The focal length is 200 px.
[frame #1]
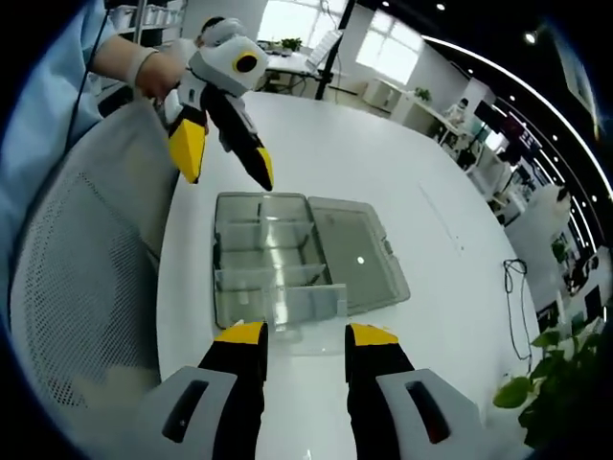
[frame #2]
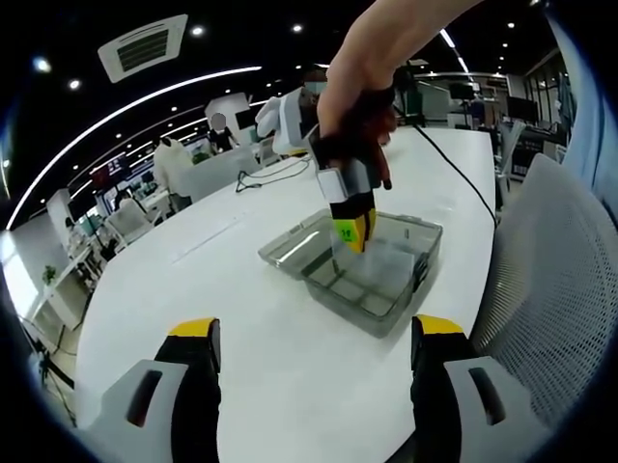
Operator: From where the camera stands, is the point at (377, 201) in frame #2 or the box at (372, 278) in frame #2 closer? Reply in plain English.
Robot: The box at (372, 278) in frame #2 is closer.
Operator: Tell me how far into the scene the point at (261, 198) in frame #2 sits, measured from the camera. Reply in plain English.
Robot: The camera is 681 mm from the point at (261, 198) in frame #2.
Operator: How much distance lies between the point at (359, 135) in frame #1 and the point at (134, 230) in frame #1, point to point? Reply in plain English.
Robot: Close to 627 mm.
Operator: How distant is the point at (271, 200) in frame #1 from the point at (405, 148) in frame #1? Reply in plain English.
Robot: Approximately 644 mm.
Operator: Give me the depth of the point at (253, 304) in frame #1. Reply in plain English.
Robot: Roughly 212 mm.
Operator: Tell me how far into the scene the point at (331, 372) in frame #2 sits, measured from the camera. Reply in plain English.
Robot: Roughly 162 mm.
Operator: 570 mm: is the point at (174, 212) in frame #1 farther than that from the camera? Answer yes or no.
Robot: No.
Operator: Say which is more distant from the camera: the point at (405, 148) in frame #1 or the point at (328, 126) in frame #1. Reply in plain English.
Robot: The point at (405, 148) in frame #1 is the more distant one.
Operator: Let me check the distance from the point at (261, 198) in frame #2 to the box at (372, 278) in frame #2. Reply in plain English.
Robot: Around 529 mm.
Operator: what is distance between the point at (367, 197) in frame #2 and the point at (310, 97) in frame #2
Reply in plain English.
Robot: Looks like 119 mm.
